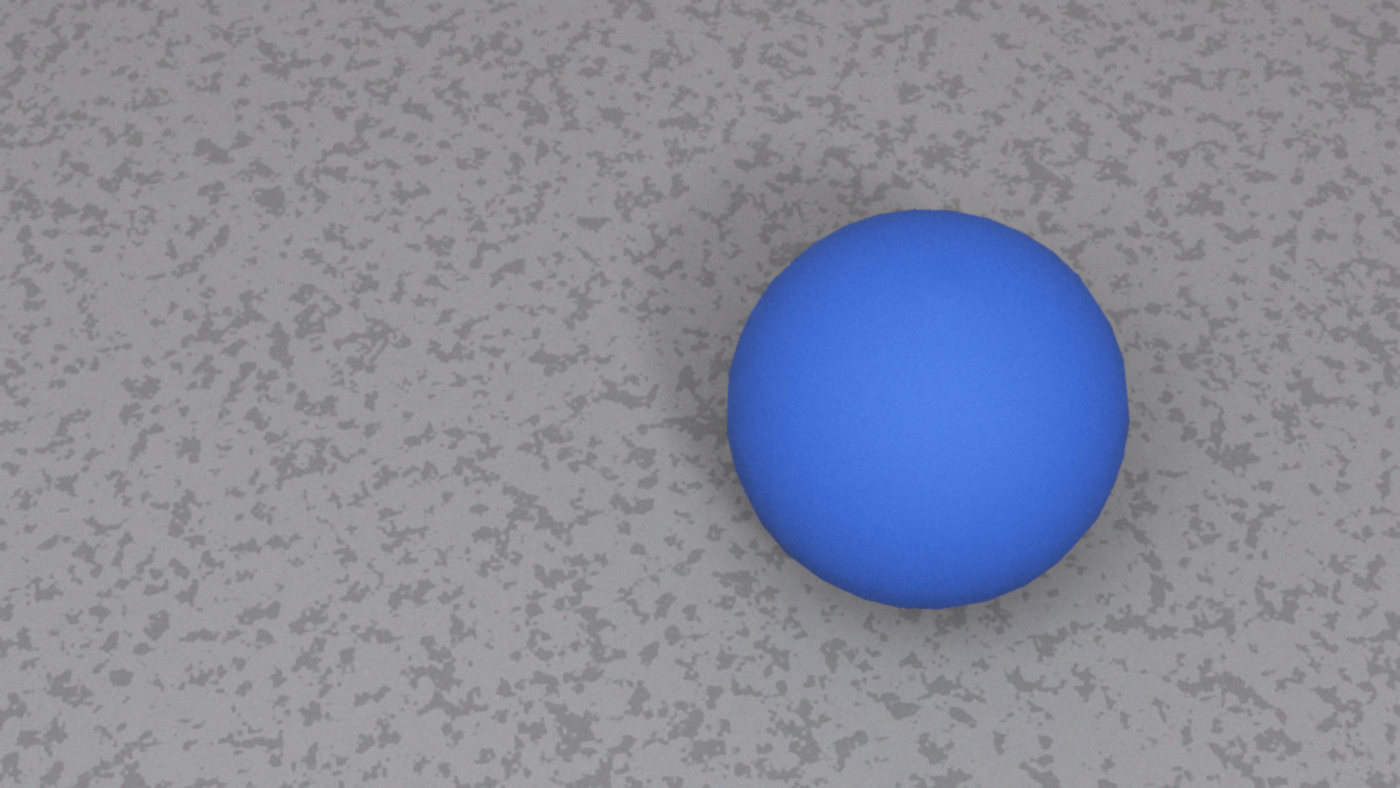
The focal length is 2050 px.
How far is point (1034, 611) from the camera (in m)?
0.305
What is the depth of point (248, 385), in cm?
32.7
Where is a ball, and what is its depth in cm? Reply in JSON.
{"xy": [927, 409], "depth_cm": 26.3}
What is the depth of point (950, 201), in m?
0.349
